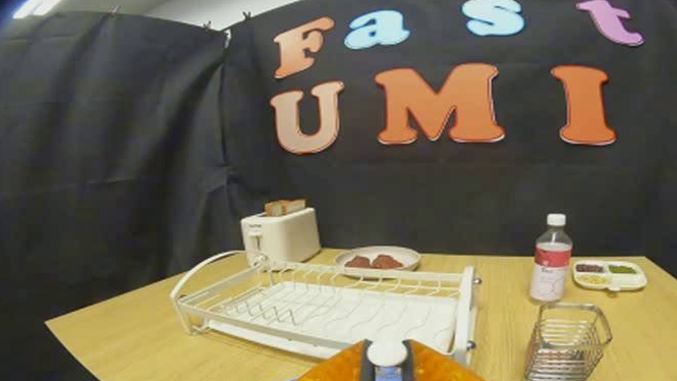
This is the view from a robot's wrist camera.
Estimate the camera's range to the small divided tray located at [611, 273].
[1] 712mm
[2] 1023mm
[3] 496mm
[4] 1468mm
3

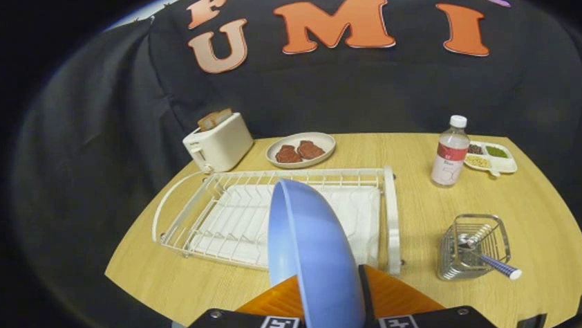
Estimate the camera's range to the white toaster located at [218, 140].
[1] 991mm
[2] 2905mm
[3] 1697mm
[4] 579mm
4

